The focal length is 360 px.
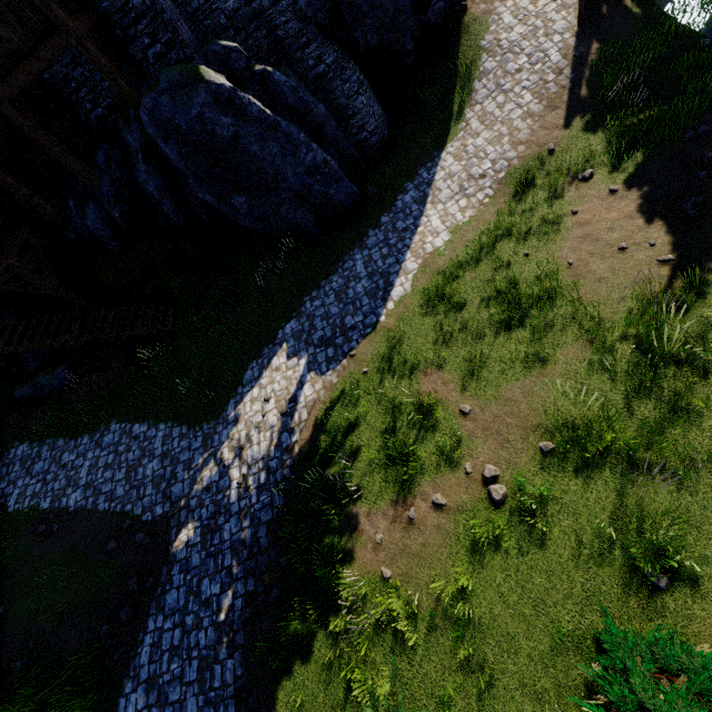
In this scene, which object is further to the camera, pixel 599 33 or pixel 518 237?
pixel 599 33

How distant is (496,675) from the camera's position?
5613mm

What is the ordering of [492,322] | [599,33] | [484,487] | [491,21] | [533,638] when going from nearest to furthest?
[533,638], [484,487], [492,322], [599,33], [491,21]

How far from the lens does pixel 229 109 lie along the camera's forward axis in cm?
994

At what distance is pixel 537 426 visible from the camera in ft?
23.3

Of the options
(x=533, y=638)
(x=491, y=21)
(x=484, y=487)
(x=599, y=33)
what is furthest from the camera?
(x=491, y=21)

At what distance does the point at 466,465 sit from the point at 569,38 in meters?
13.4

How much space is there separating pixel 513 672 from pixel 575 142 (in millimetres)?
12472

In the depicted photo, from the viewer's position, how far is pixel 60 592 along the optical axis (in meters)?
10.1

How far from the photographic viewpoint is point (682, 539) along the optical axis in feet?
17.9

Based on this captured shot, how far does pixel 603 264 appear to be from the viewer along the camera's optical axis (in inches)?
321

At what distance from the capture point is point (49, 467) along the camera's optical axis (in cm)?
1245

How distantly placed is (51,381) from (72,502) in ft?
17.2

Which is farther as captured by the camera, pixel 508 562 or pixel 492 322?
pixel 492 322

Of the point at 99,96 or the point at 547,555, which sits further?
the point at 99,96

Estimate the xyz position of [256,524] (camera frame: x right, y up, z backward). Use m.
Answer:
(-2.48, -4.19, -8.85)

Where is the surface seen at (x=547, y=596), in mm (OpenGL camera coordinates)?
(3127, -3925, -5801)

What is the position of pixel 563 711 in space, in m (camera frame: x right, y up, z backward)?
(2.99, -5.12, -5.12)

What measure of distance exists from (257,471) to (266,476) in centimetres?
38

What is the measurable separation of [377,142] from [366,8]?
13.2ft

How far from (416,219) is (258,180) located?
5.45 metres

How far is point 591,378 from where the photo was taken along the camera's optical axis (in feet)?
23.3

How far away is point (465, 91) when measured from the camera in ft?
41.6
